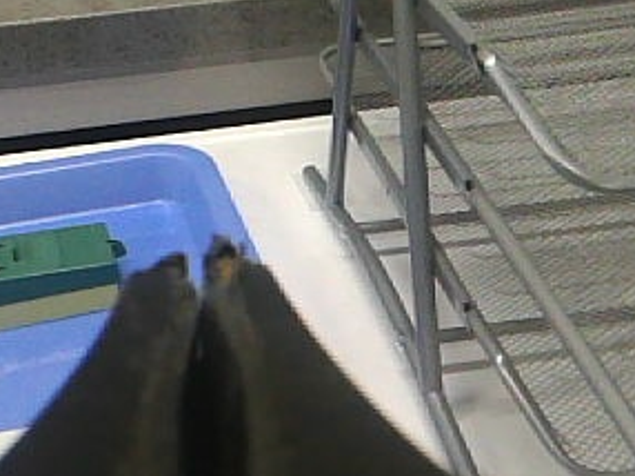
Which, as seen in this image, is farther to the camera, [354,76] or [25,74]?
[25,74]

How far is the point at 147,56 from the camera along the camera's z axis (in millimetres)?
720

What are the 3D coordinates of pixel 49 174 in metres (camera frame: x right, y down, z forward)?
(-0.162, -0.037, 0.652)

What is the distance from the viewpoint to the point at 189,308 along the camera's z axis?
113 millimetres

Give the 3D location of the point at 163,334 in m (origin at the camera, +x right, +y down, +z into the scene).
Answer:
(-0.015, 0.009, 0.104)

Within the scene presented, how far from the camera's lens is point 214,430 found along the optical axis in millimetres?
106

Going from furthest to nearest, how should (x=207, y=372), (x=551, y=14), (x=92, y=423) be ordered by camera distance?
(x=551, y=14) → (x=207, y=372) → (x=92, y=423)

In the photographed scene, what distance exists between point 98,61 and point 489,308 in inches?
12.29

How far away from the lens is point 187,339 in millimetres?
108

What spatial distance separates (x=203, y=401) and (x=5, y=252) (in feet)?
1.616

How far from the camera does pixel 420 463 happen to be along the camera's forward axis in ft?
0.272

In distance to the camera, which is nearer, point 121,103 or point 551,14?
point 551,14

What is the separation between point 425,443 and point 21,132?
0.371m

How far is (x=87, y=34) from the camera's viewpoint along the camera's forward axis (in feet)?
2.293

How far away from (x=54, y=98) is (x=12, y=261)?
0.185 m

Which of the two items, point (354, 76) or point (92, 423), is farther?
point (354, 76)

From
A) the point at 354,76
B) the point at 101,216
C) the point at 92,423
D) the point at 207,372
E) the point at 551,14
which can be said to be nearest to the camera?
the point at 92,423

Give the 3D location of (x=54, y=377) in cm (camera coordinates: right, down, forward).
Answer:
(-12.9, 6.8, 54.0)

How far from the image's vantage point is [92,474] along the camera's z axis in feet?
0.262

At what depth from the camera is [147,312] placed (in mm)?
109

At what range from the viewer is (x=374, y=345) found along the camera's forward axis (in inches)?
22.23

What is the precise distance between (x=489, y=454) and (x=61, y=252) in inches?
9.38

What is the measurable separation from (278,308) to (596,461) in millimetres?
404
